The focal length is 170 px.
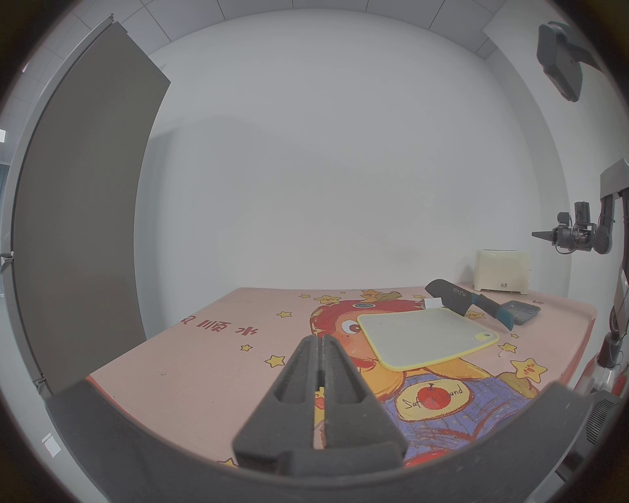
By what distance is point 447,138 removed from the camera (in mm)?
618

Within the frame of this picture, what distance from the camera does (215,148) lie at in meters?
0.62

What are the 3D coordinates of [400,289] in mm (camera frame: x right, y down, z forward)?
(329, 151, 600)

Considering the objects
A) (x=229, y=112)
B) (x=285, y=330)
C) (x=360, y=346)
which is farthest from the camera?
(x=229, y=112)

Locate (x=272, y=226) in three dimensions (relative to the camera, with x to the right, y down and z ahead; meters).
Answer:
(-0.158, -0.092, 0.633)

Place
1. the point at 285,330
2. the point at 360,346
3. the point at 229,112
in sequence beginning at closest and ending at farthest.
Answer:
the point at 360,346
the point at 285,330
the point at 229,112

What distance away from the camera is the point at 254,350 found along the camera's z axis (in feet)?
0.81

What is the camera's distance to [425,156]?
2.047ft

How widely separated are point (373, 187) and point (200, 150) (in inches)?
30.92

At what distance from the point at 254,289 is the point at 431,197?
82.3 centimetres

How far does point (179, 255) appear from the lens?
24.98 inches

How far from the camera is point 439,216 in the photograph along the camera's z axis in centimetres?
63.5

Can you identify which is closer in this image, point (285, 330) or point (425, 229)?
point (285, 330)

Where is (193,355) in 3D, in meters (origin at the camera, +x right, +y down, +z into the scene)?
(-0.189, 0.164, 0.206)

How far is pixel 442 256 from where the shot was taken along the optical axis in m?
0.64

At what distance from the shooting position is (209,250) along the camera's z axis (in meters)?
0.63

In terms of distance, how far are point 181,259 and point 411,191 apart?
1.03 m

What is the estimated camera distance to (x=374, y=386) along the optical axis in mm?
168

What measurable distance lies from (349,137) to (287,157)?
0.27 metres

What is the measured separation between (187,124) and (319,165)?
0.74 m

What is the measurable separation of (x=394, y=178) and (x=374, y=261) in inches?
13.86

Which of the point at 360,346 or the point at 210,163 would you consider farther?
the point at 210,163

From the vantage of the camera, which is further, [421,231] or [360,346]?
[421,231]
